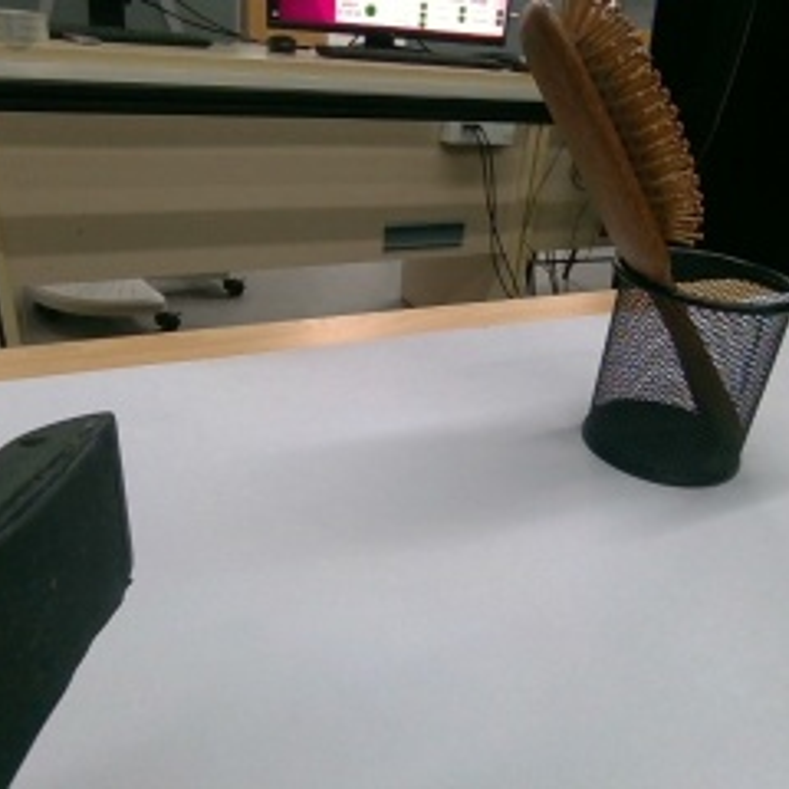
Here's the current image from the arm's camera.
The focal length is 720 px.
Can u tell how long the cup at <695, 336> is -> about 125 mm
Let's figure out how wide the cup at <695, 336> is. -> about 76 mm
